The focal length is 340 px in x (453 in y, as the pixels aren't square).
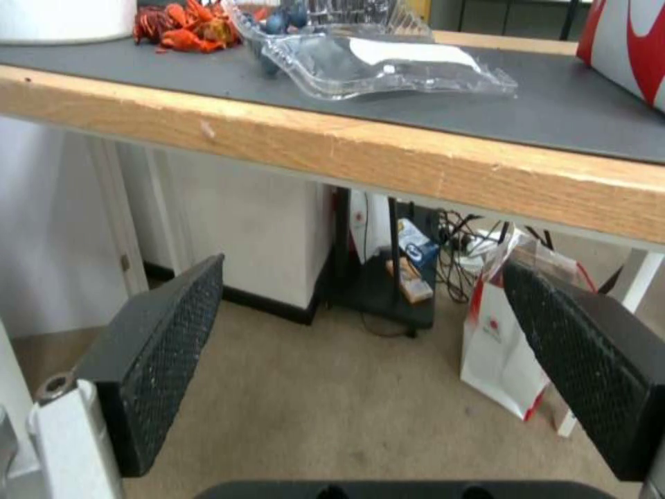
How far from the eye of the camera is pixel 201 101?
0.848ft

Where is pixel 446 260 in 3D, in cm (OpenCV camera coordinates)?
(50.6, 2.6, 150.7)

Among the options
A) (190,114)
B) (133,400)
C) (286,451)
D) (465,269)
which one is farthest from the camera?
(465,269)

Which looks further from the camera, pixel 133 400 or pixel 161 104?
pixel 161 104

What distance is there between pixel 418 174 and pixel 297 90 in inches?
5.20

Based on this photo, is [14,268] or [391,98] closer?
[391,98]

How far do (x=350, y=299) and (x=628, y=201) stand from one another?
3.418 ft

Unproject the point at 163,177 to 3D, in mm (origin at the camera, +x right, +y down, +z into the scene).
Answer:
(-542, -181, 1065)

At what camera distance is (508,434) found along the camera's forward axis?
0.959m

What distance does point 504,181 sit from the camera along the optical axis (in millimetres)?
195

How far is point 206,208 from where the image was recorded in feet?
3.762

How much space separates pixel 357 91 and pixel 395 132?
0.138ft

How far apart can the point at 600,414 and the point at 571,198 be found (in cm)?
13.6

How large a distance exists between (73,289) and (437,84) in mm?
1300

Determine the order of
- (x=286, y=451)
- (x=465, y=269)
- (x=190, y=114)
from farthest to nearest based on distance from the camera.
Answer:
(x=465, y=269), (x=286, y=451), (x=190, y=114)

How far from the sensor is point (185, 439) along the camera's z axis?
2.984 feet

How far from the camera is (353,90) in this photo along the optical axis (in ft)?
0.799

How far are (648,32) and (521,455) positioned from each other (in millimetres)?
873

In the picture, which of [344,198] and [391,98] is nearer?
[391,98]

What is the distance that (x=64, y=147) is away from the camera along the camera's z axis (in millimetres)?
938

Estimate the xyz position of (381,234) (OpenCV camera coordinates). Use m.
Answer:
(0.179, -0.051, 1.271)

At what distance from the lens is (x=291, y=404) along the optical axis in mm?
997

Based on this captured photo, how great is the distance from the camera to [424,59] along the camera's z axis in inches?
10.09
